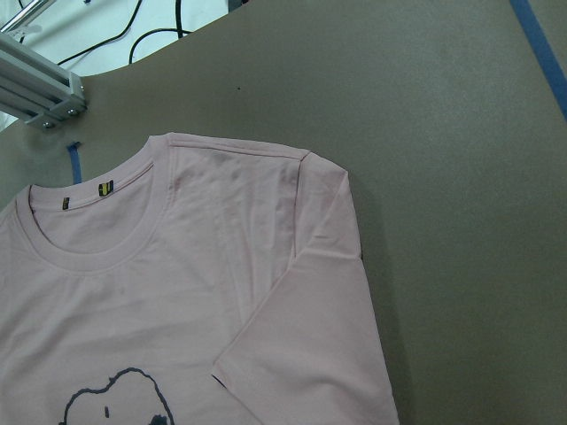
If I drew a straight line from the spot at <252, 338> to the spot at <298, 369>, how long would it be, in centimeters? ~4.0 centimeters.
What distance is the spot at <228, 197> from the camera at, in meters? ~0.336 meters.
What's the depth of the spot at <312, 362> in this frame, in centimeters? ~28.6 centimeters.
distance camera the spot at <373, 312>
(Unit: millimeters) ~277 millimeters.
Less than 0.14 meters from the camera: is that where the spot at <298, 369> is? No.
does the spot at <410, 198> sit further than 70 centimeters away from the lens No.
